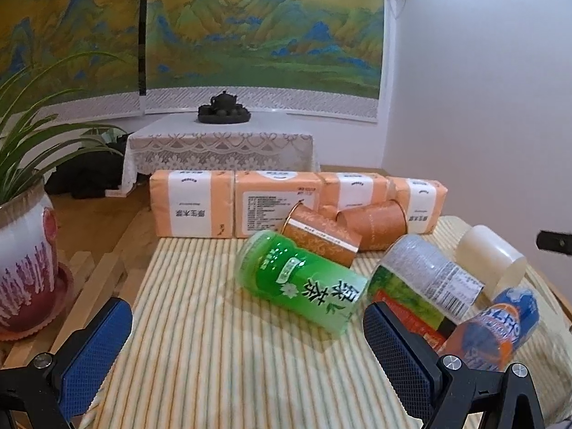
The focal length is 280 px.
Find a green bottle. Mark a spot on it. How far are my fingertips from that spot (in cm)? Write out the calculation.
Where the fingertips would meet: pixel (247, 290), depth ≈ 13.1 cm
Green bottle: pixel (300, 287), depth ≈ 23.3 cm
Ahead = object depth - fingertip depth = 23.3 - 13.1 = 10.2 cm
Right of the fingertips ≈ 4.4 cm
Down from the fingertips ≈ 2.6 cm
Total distance = √(ahead² + right² + down²) = √(10.2² + 4.4² + 2.6²) = 11.4 cm
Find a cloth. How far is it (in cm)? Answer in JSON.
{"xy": [224, 409], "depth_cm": 17.3}
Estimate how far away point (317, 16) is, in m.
1.338
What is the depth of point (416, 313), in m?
0.200
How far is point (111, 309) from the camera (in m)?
0.094
